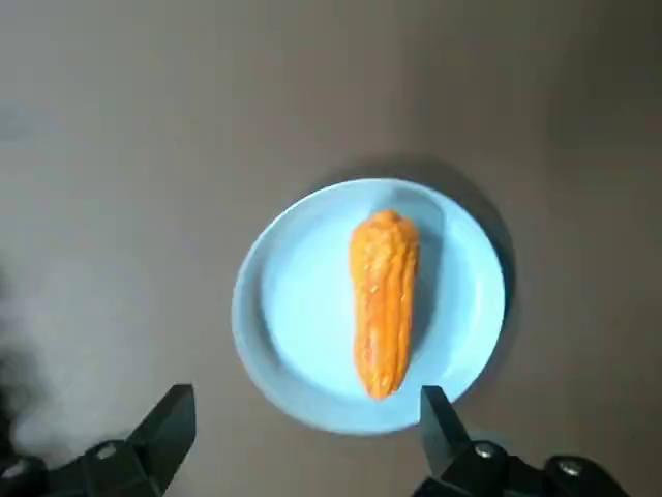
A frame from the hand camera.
<question>Where do I need to move, side to side and up and down, to be pointing at the corn at (383, 300)?
A) 1.5 inches left, then 0.5 inches up
B) 1.5 inches right, then 0.5 inches up</question>
<answer>B</answer>
<question>Distance the end effector must still advance to draw even with the corn at (383, 300)?
A) 2.2 inches
B) 3.6 inches
C) 6.1 inches
D) 1.3 inches</question>
<answer>B</answer>
